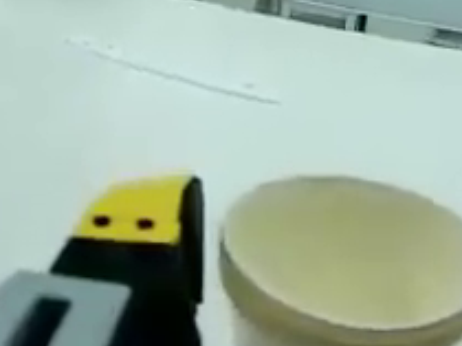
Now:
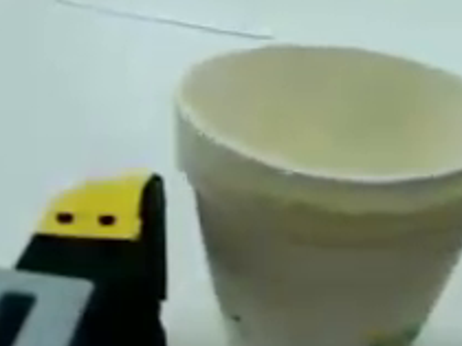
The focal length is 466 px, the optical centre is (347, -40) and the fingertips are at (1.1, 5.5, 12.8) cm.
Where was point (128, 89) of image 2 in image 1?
[132, 140]
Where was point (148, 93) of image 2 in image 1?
[153, 147]
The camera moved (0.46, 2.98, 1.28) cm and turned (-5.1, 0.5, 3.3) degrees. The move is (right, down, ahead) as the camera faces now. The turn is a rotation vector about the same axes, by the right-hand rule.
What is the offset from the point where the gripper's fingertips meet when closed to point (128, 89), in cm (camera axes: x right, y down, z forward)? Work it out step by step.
In image 1: (132, 140)
Lens distortion: too large to triangulate
Depth ≈ 29.6 cm
Right of the camera ≈ -15.6 cm
Down from the camera ≈ 9.2 cm
From the fingertips = (right, down, depth) - fingertips = (-15.6, 9.2, 29.6) - (1.1, 5.5, 12.8) = (-16.7, 3.7, 16.8) cm
Is that point where the fingertips would close? no
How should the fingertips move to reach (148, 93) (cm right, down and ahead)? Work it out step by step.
In image 1: (153, 147)
Lens distortion: too large to triangulate
Depth ≈ 29.4 cm
Right of the camera ≈ -13.9 cm
Down from the camera ≈ 9.3 cm
From the fingertips = (right, down, depth) - fingertips = (-13.9, 9.3, 29.4) - (1.1, 5.5, 12.8) = (-15.0, 3.8, 16.6) cm
Is that point where the fingertips would close? no
